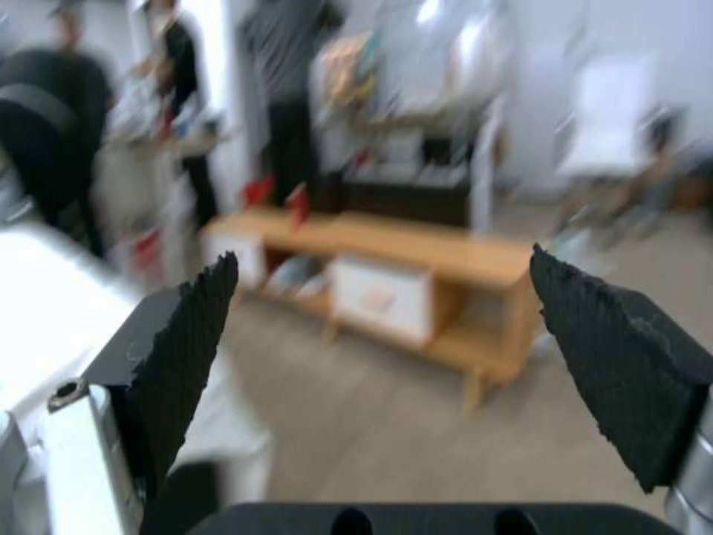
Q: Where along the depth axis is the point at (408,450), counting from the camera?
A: About 47.2 inches.
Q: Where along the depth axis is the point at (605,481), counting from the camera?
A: About 41.1 inches.
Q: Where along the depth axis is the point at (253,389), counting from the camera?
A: About 62.3 inches.
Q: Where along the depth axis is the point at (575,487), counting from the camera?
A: About 40.6 inches.
